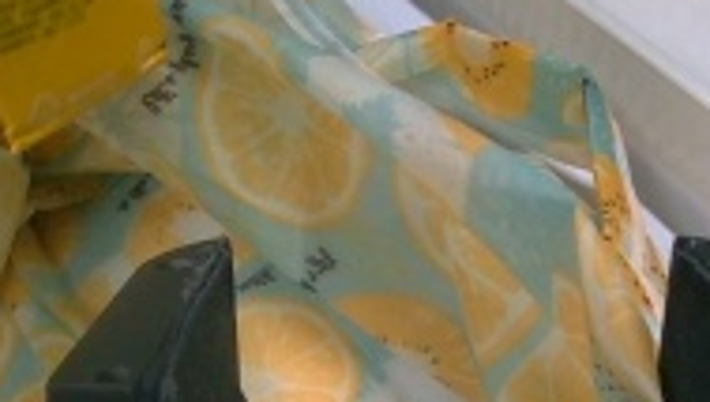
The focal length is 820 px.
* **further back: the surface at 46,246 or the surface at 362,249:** surface at 46,246
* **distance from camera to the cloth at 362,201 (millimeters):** 176
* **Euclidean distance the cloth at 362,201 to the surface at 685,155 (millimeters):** 90
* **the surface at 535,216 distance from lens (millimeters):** 124
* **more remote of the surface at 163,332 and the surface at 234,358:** surface at 234,358
